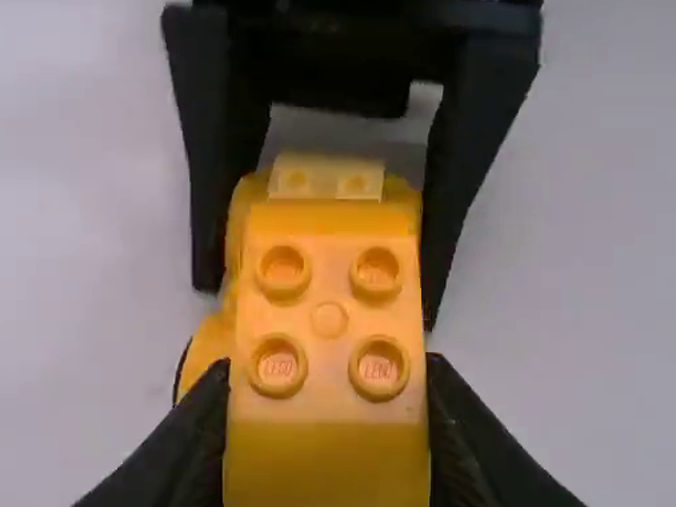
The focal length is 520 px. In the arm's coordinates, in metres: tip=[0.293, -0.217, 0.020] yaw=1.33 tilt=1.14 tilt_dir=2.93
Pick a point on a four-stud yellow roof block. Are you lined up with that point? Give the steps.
Four-stud yellow roof block: pixel (330, 319)
Spot straight below the gripper: (328, 386)
Error right in the image: about 0.001 m
Error up in the image: about 0.008 m
Image right, in the arm's axes = (cos(yaw), sin(yaw)) = (cos(1.33), sin(1.33)) = (0.238, 0.971)
Image up, in the arm's axes = (-sin(yaw), cos(yaw)) = (-0.971, 0.238)
Move = error right * image right + error up * image up = 0.001 * (0.238, 0.971) + 0.008 * (-0.971, 0.238) = (-0.008, 0.003) m
Goal = tip + move = (0.293, -0.217) + (-0.008, 0.003) = (0.285, -0.214) m
Length of the move = sqrt((-0.008)^2 + 0.003^2) = 0.009 m
Lined up (within 0.02 m)? 0.009 < 0.02, so yes
